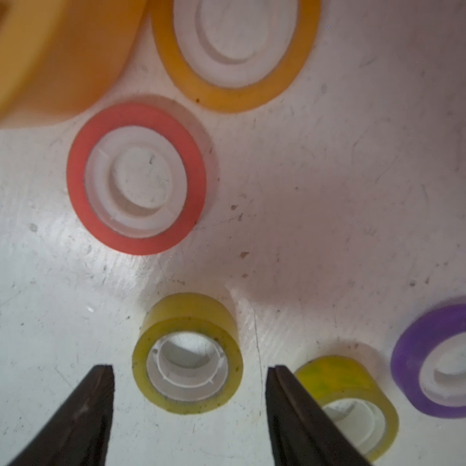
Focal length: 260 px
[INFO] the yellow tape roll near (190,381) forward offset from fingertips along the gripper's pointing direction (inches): 0.8
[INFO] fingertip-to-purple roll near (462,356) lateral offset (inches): right: 5.1
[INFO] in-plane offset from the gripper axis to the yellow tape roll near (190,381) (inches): left: 0.2; down: 1.0
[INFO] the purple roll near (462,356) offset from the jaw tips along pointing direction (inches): 1.1
